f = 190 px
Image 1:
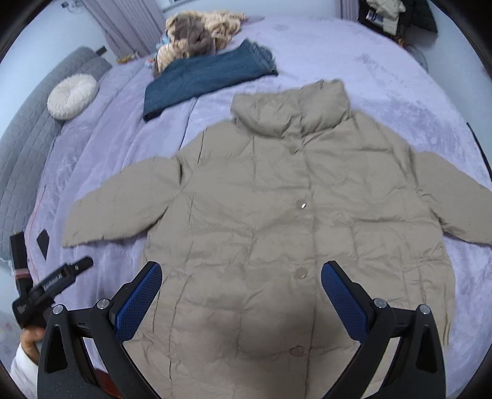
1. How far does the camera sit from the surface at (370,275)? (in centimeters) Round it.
19cm
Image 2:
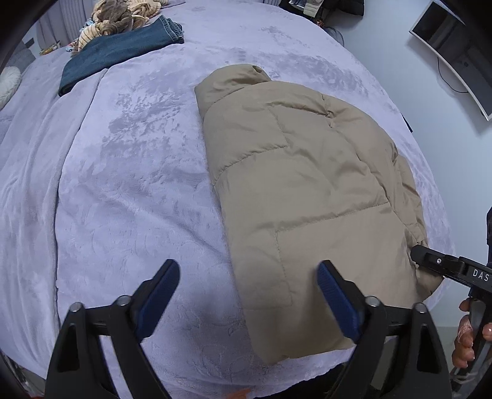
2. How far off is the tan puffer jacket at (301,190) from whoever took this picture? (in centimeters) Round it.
14cm
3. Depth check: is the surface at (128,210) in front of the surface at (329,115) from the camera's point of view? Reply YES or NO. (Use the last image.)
NO
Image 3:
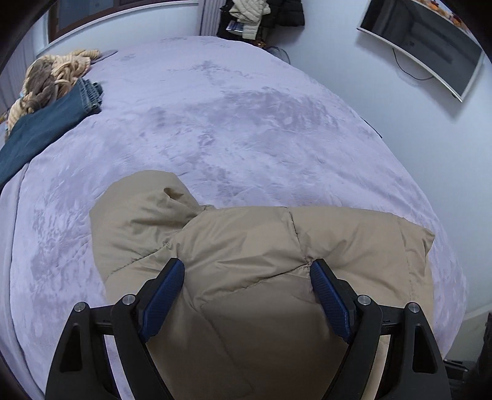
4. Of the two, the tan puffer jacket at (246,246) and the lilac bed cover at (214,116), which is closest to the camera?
the tan puffer jacket
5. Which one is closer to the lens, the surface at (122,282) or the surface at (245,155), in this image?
the surface at (122,282)
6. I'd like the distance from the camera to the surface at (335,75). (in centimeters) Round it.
100cm
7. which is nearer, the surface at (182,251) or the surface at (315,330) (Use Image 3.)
the surface at (315,330)
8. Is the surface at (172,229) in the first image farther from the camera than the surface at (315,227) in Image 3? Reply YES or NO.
YES
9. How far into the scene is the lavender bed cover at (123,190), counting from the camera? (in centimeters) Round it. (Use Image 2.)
23cm
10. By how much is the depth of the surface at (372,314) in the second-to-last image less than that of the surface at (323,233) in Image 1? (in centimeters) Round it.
18cm
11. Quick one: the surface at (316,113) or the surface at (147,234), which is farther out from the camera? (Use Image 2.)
the surface at (147,234)
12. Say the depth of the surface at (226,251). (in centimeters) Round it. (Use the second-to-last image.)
22cm
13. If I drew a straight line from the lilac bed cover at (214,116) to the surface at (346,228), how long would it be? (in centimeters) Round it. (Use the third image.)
30cm
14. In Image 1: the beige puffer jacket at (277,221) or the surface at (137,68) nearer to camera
the beige puffer jacket at (277,221)
